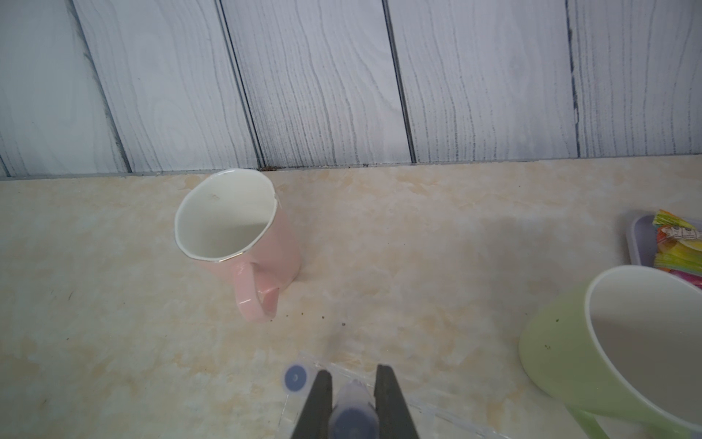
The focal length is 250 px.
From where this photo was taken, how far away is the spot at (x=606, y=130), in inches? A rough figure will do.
Approximately 12 inches.
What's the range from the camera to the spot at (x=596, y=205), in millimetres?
Approximately 296 millimetres.
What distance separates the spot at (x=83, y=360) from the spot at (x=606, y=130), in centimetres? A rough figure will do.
Approximately 66 centimetres.
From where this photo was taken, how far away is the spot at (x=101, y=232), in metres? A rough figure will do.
Approximately 0.33 metres.
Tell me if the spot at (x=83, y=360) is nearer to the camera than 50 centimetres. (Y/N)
Y.
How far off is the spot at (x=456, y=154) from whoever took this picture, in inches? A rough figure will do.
Approximately 14 inches.
